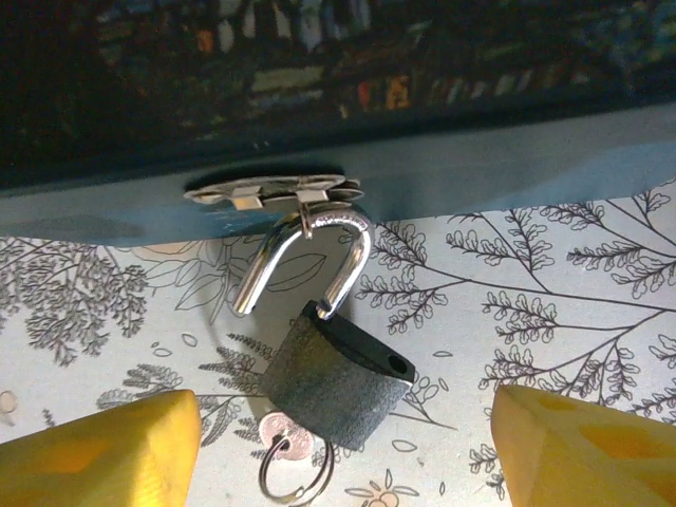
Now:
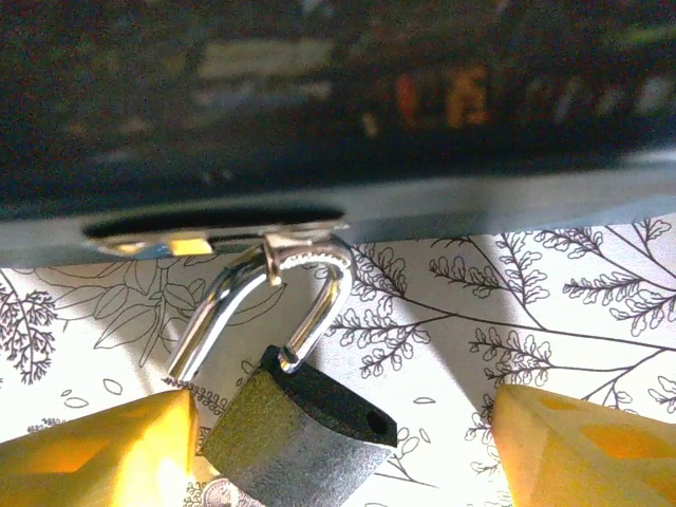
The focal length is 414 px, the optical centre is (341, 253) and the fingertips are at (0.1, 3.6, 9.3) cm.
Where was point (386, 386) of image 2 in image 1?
[409, 341]
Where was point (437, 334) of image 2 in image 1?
[454, 297]
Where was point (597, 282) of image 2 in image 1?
[599, 250]
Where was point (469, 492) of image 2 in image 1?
[483, 434]
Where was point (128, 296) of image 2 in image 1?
[201, 268]
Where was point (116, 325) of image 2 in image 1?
[192, 291]
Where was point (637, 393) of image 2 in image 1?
[638, 350]
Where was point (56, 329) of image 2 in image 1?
[147, 294]
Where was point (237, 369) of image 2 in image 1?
[286, 326]
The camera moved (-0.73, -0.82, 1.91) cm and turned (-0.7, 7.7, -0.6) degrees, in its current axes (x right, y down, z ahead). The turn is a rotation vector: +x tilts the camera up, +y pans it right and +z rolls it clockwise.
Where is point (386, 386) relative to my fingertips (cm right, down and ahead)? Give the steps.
In image 1: (409, 341)
Lens distortion: small
Corrected for the turn = (409, 341) rotated by (0.7, -7.7, 0.6) degrees = (352, 335)
Parallax in y = 335 - 386 = -51 px
Pixels from centre = 335 - 253 = 82 px
Depth = (focal length * move down - pixels from centre * move ahead) / parallax = (414 * (-0.82) - 82 * 1.91) / (-51) = (-339.48 - 156.62) / (-51) = -496.1 / (-51) = 9.7 cm
Right of the camera = (x - centre x) * depth / focal length = (386 - 341) * 9.7 / 414 = 1.1 cm
Down from the camera = (y - centre y) * depth / focal length = (386 - 253) * 9.7 / 414 = 3.1 cm
Offset = (right, down, depth) - fingertips = (1.1, 3.1, 9.7) - (0.1, 3.6, 9.3) = (1.0, -0.5, 0.4) cm
Would closing now pinch that exact spot? maybe
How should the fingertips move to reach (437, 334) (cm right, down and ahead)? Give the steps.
In image 1: (454, 297)
Lens distortion: small
Corrected for the turn = (454, 297) rotated by (0.7, -7.7, 0.6) degrees = (395, 292)
Parallax in x = 395 - 437 = -42 px
Pixels from centre = 395 - 341 = 54 px
Depth = (focal length * move right - pixels from centre * move ahead) / parallax = (414 * (-0.73) - 54 * 1.91) / (-42) = (-302.22 - 103.14) / (-42) = -405.36 / (-42) = 9.7 cm
Right of the camera = (x - centre x) * depth / focal length = (437 - 341) * 9.7 / 414 = 2.2 cm
Down from the camera = (y - centre y) * depth / focal length = (334 - 253) * 9.7 / 414 = 1.9 cm
Offset = (right, down, depth) - fingertips = (2.2, 1.9, 9.7) - (0.1, 3.6, 9.3) = (2.1, -1.7, 0.4) cm
Would closing now pinch that exact spot? maybe
